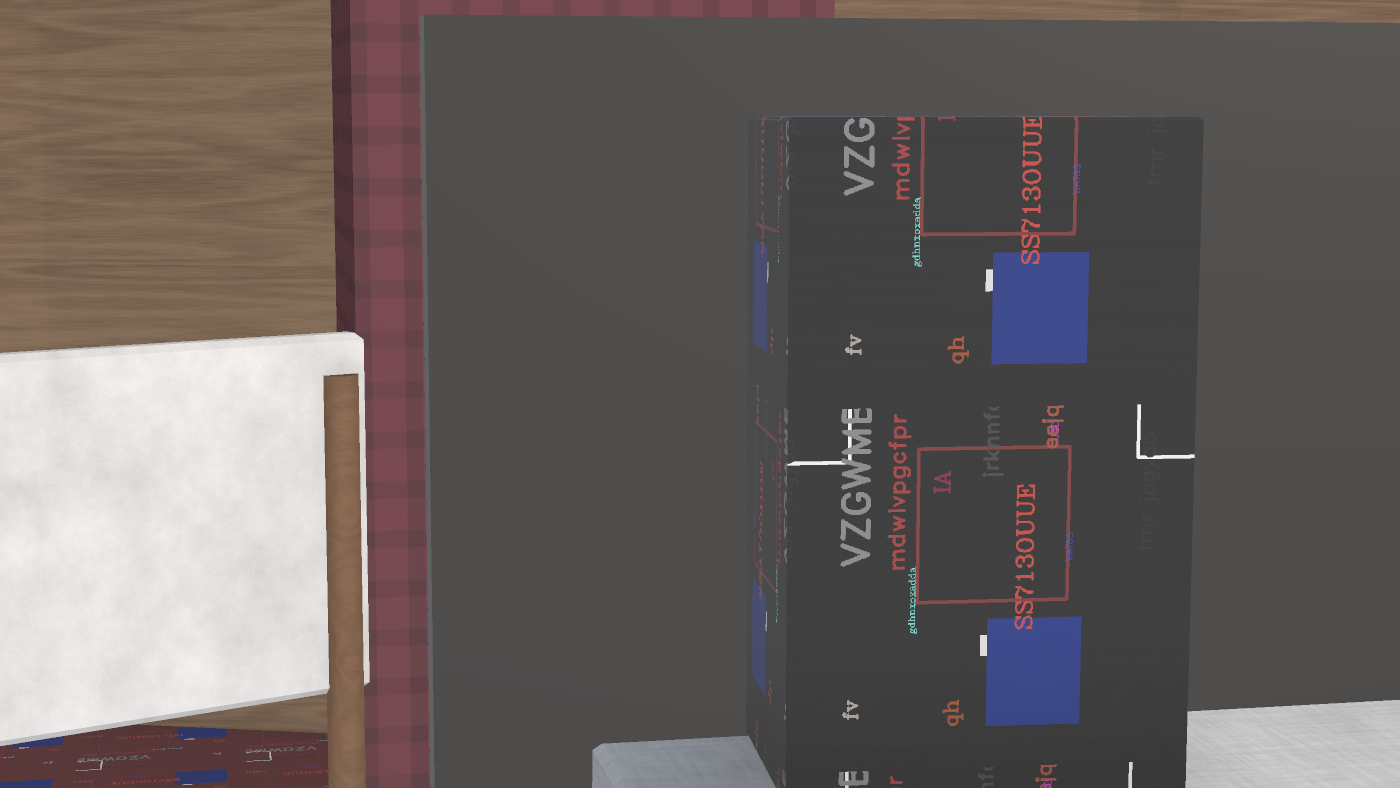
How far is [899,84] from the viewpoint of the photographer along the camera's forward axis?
913 mm

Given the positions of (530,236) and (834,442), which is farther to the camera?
(530,236)

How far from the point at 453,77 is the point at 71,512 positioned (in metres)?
0.841

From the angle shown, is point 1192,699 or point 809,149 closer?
point 809,149

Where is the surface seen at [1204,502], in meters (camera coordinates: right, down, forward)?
(0.209, 0.045, 0.960)

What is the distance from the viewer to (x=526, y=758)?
0.915 metres

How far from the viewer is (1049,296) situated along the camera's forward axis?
0.510 m

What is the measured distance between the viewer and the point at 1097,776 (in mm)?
525

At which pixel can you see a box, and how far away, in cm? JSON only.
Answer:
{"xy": [971, 449], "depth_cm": 51.2}

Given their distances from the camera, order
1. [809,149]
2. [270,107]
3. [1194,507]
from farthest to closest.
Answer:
[270,107] > [1194,507] > [809,149]

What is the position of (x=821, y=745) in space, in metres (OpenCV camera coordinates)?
(0.027, 0.078, 0.516)

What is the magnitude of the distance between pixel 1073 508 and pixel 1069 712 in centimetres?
4.7

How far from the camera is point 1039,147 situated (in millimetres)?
506

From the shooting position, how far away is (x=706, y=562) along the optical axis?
0.920m

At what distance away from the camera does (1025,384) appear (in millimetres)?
512

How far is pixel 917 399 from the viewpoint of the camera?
509mm

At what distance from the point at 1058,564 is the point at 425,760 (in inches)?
89.14

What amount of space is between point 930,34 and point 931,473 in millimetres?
433
